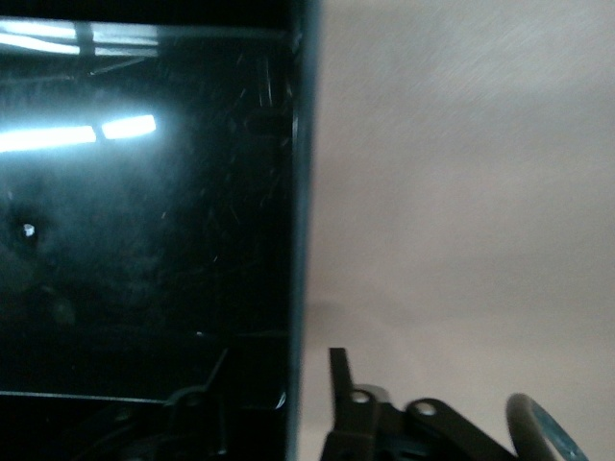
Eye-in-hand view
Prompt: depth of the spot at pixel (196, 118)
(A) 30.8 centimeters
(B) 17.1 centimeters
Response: B

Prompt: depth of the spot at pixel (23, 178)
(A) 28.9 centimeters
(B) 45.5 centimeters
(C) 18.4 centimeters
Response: C

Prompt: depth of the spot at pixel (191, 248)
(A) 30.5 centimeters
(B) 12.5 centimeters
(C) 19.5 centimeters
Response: C

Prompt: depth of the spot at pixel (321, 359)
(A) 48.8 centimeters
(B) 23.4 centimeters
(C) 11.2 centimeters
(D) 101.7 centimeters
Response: B

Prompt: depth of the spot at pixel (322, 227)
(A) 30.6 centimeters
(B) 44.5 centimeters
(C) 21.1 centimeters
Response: C

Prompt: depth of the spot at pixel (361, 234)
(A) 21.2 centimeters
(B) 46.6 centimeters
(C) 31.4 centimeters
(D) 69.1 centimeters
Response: A

